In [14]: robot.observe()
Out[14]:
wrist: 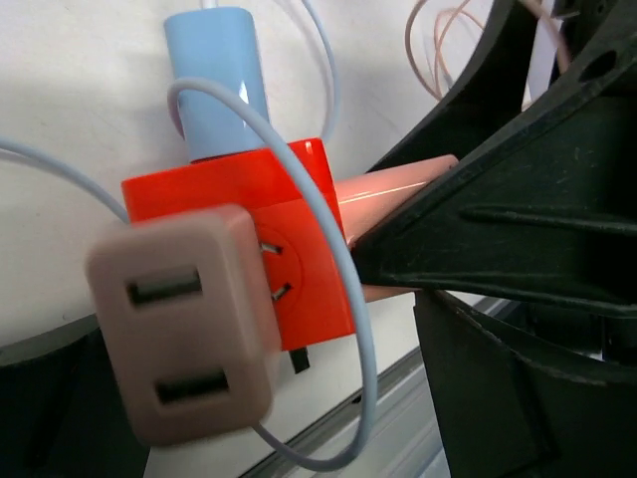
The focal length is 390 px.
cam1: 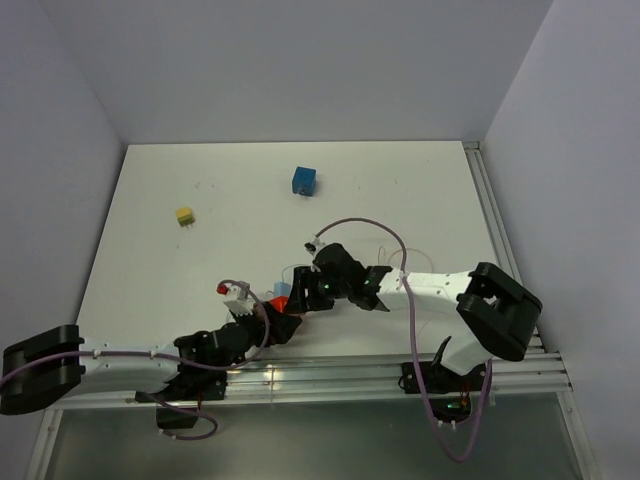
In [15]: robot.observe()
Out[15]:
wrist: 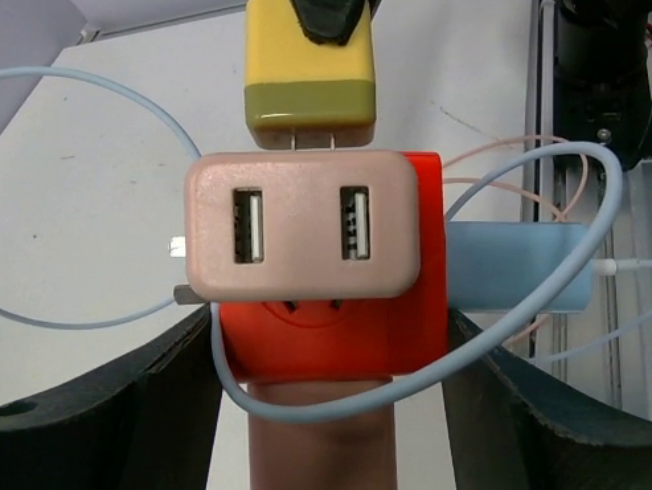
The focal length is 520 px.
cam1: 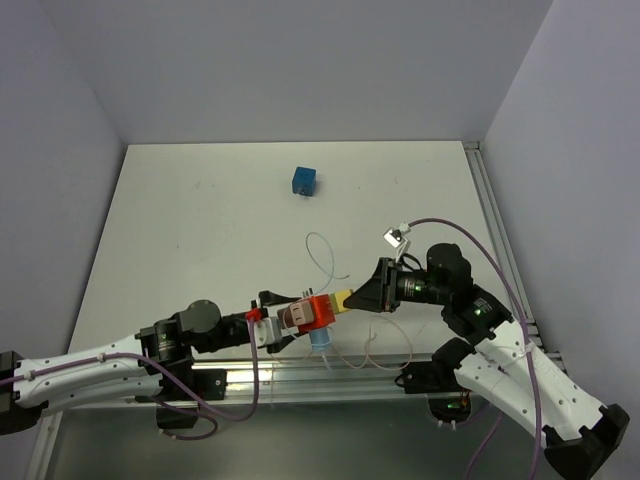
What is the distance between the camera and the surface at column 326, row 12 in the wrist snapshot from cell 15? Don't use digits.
sixteen centimetres
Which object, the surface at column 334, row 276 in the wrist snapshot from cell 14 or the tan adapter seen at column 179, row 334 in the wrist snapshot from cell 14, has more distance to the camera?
the surface at column 334, row 276 in the wrist snapshot from cell 14
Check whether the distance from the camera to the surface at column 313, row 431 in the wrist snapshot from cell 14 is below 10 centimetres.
no
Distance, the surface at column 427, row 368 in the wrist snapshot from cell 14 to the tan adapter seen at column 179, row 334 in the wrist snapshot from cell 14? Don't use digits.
nine centimetres
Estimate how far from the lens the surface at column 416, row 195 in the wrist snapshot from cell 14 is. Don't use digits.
eleven centimetres
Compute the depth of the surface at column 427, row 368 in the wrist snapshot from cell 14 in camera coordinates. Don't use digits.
thirteen centimetres
